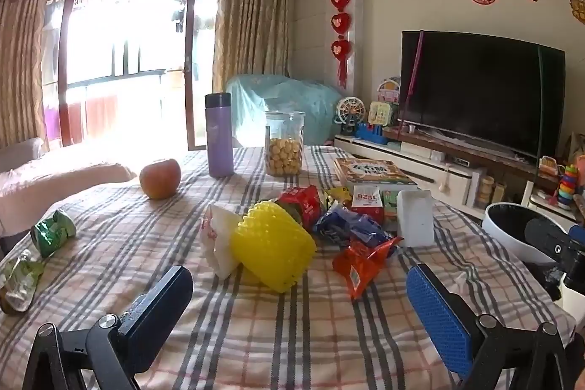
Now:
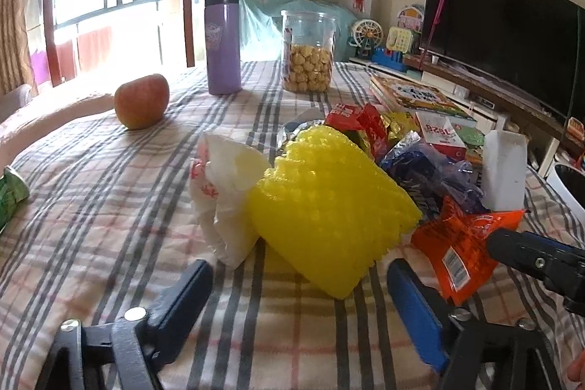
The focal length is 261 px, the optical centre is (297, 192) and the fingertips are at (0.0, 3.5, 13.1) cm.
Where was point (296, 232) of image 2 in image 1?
[253, 252]
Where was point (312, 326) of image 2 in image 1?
[264, 307]
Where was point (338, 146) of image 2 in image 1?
[272, 211]
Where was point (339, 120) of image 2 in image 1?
[286, 197]
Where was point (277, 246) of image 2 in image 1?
[248, 266]
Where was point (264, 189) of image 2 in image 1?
[238, 231]
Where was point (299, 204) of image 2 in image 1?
[253, 239]
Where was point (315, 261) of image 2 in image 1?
[264, 271]
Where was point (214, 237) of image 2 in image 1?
[214, 263]
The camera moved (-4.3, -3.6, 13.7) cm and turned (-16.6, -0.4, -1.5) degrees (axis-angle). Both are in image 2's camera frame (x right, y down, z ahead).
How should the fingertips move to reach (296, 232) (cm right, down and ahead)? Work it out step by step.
Same point in image 1: (253, 252)
Lens distortion: too large to triangulate
Depth ≈ 12.5 cm
Right of the camera = (x - centre x) * depth / focal length = (296 - 297) * 12.5 / 261 = 0.0 cm
Down from the camera = (y - centre y) * depth / focal length = (232 - 192) * 12.5 / 261 = 1.9 cm
Offset = (right, down, depth) - fingertips = (0.0, 1.9, 12.5) - (0.0, 3.5, 13.1) = (0.0, -1.6, -0.6) cm
If I closed now, would that point be between the fingertips? maybe
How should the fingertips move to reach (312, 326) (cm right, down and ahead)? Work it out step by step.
Same point in image 1: (264, 307)
Lens distortion: noticeable, but triangulation still works here
With the camera's turn undone = (264, 307) rotated by (16.6, 0.4, 1.5) degrees = (267, 224)
Shift in y = 224 - 326 = -102 px
Pixels from centre = 224 - 192 = 32 px
Depth = (focal length * move down - pixels from centre * move ahead) / shift = (261 * (-3.6) - 32 * 13.7) / (-102) = (-939.6 - 438.4) / (-102) = -1378 / (-102) = 13.5 cm
Right of the camera ≈ 0.9 cm
Down from the camera ≈ 7.7 cm
Offset = (right, down, depth) - fingertips = (0.9, 7.7, 13.5) - (0.0, 3.5, 13.1) = (0.9, 4.2, 0.4) cm
If I closed now, would that point be between the fingertips? no
